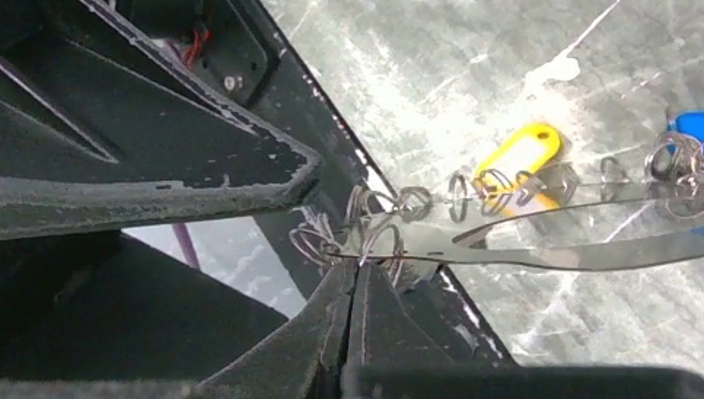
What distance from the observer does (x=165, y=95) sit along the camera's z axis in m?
0.13

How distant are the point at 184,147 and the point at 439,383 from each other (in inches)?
3.86

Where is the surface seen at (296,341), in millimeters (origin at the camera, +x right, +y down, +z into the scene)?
(-8, 21, 94)

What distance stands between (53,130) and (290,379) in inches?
2.96

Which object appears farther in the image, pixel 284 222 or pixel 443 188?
pixel 284 222

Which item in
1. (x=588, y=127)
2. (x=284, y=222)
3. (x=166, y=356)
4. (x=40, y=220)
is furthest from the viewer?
(x=284, y=222)

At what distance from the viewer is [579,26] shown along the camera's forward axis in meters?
0.29

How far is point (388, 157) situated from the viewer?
1.265 feet

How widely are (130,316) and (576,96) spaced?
22.1 centimetres

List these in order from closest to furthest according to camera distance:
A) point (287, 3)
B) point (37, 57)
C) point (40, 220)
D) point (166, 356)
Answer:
1. point (40, 220)
2. point (37, 57)
3. point (166, 356)
4. point (287, 3)

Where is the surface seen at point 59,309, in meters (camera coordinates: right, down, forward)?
(-0.084, 0.032, 0.186)

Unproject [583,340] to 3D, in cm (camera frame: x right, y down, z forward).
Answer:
(12.0, 7.3, 32.0)

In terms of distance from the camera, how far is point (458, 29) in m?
0.34

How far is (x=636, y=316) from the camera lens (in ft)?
0.98

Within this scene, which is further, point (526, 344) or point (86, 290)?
point (526, 344)

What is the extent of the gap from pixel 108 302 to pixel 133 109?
80mm

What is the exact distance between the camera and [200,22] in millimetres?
466

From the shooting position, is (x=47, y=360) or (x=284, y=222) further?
(x=284, y=222)

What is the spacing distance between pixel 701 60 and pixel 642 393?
0.27 meters

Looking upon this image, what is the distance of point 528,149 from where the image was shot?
31.1cm

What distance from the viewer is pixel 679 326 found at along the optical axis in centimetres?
28.5

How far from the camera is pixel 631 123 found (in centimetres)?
28.2

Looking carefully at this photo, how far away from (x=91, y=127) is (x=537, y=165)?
9.23 inches
